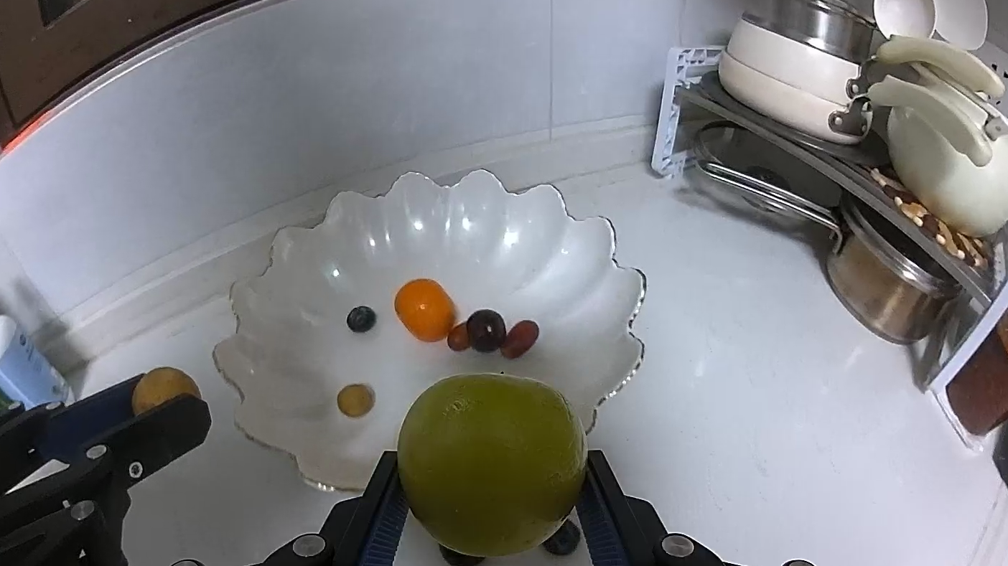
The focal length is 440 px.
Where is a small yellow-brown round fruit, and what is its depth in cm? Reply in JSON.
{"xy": [160, 384], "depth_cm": 12.1}
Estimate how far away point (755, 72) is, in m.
0.299
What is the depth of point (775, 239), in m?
0.408
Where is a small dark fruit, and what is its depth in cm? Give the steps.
Position in the image: (487, 326)
Edge pixels: (482, 309), (490, 351)
Size in the image = √((490 - 482)² + (351 - 309)²) = 43 px
True size ≈ 2.9 cm
Distance from the camera = focal length · true size / size in the image = 440 · 2.9 / 43 = 29.7 cm
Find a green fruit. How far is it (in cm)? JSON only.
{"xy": [491, 452], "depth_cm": 9.1}
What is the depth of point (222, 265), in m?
0.370
